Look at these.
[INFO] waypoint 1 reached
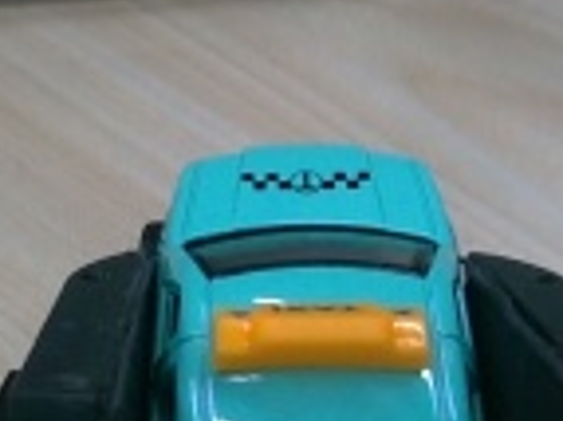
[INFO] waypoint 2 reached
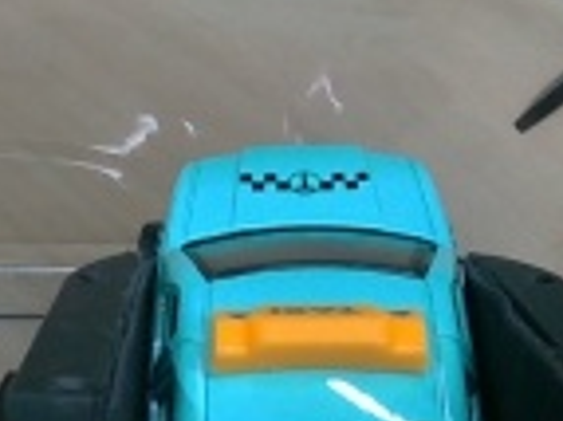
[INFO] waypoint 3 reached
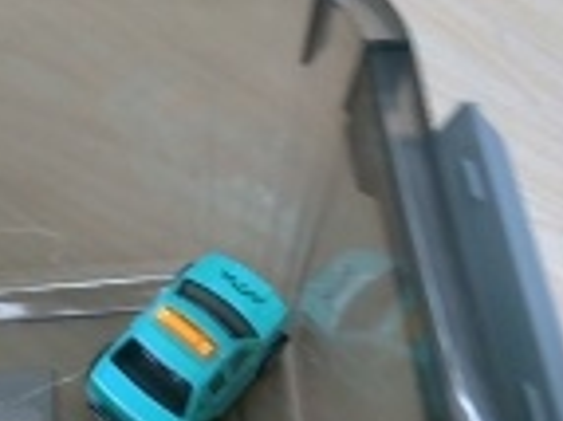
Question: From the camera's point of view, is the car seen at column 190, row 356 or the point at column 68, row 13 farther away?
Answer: The car seen at column 190, row 356.

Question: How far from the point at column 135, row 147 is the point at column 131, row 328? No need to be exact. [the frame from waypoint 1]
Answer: 8 centimeters.

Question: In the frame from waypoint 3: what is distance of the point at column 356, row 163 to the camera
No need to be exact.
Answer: 19 centimeters.

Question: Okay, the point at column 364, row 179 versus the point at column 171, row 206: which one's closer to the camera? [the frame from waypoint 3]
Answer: The point at column 364, row 179.

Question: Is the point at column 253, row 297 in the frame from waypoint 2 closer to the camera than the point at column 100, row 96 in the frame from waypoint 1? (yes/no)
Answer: Yes.

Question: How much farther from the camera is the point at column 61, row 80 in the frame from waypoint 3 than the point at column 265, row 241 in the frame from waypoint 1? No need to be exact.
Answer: 12 centimeters.

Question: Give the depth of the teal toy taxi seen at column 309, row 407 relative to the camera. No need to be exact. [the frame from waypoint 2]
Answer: 8 centimeters.

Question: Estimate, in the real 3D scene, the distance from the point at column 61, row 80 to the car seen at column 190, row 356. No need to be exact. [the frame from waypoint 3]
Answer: 8 centimeters.

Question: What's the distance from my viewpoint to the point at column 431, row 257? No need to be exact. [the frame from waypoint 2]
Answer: 9 centimeters.

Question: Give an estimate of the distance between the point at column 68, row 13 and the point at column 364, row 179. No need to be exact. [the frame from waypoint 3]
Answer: 8 centimeters.

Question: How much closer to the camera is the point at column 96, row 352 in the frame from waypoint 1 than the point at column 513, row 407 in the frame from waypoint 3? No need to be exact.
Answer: 9 centimeters.

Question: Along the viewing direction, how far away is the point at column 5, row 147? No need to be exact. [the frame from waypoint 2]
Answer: 21 centimeters.

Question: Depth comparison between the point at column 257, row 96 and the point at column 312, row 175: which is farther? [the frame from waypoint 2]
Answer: The point at column 257, row 96.

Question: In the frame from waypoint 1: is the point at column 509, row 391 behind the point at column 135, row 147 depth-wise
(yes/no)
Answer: No.

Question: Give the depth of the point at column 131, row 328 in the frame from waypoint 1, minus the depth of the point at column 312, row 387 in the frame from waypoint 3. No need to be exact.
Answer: -18 centimeters.

